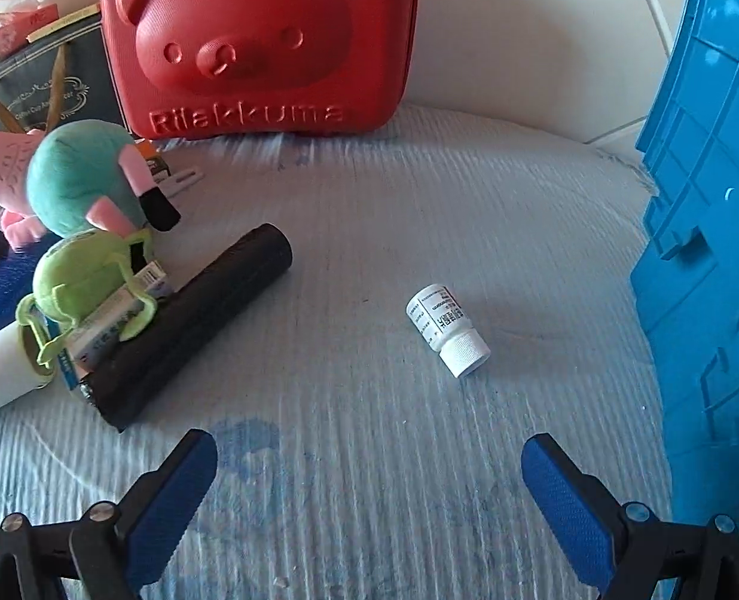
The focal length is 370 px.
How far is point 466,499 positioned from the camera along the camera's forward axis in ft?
0.535

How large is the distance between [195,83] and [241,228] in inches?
6.12

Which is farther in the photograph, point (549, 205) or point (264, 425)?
point (549, 205)

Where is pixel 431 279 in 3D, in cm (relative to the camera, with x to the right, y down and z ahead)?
(4.2, -1.4, 24.8)

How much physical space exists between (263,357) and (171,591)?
0.470ft

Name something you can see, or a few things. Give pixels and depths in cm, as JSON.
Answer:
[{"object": "small white bottle", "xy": [447, 329], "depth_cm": 19.5}, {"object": "bedsheet", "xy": [366, 582], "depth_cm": 13.5}]

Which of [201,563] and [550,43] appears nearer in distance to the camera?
[201,563]

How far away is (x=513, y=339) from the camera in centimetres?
22.4

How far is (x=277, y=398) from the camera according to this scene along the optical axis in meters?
0.189

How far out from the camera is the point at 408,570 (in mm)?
140

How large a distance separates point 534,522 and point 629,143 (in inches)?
22.03

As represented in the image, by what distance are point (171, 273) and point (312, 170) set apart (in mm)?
155

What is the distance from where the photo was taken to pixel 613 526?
6.1cm

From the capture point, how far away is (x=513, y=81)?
1.321 feet

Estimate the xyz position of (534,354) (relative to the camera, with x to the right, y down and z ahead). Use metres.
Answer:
(0.106, 0.034, 0.218)

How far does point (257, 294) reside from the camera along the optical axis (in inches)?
8.60

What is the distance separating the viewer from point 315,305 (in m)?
0.228

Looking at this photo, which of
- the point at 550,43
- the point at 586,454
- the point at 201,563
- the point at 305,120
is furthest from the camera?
the point at 550,43
